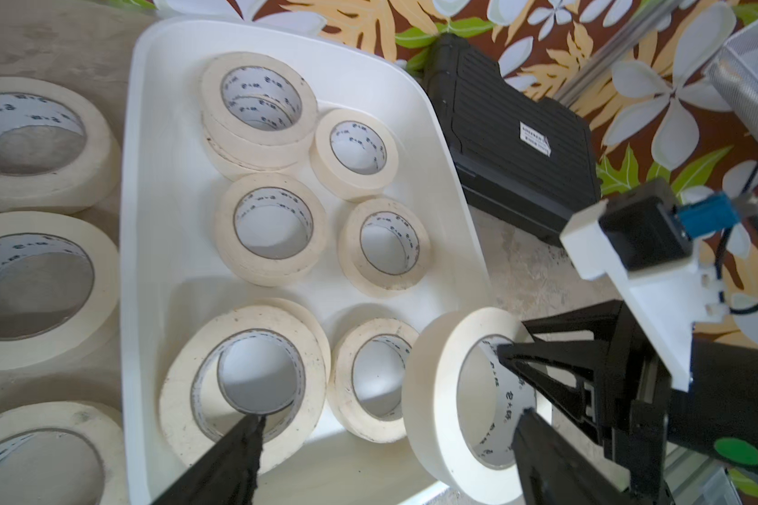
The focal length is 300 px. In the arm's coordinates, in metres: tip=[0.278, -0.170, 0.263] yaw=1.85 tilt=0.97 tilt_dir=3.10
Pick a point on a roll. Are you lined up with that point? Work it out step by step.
Roll: at (191, 369)
Spot straight below the gripper: (303, 418)
Offset right in the image: about -0.084 m
Offset up in the image: about 0.031 m
Image right, in the arm's axes = (cos(yaw), sin(yaw)) = (cos(1.85), sin(1.85)) = (-0.276, 0.961)
Image up, in the arm's axes = (-sin(yaw), cos(yaw)) = (-0.961, -0.276)
Move = offset right * image right + offset up * image up = -0.084 * (-0.276, 0.961) + 0.031 * (-0.961, -0.276) = (-0.007, -0.089) m
Goal = tip + move = (0.278, -0.170) + (-0.007, -0.089) = (0.271, -0.259) m
Distance to move = sqrt((-0.007)^2 + (-0.089)^2) = 0.089 m
Lined up (within 0.02 m)? 0.089 >= 0.02, so no
